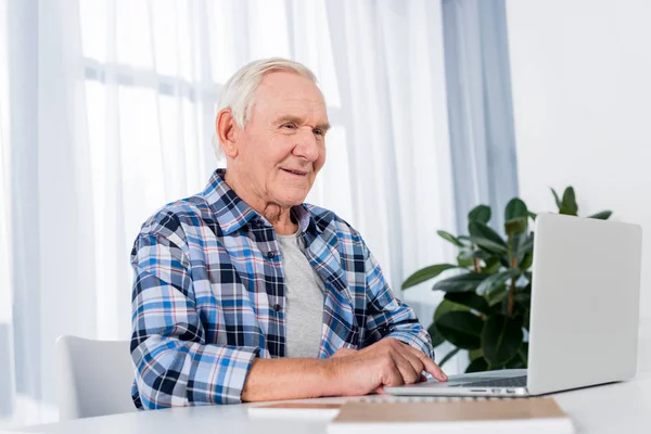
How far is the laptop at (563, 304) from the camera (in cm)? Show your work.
Edges: (386, 391), (641, 228)
True span ≈ 41.4 cm
Span in the image = √((641 - 386)² + (391 - 228)²) = 303 px
Focal length ≈ 720 px
Depth = focal length × true span / span in the image = 720 × 41.4 / 303 = 98.4 cm
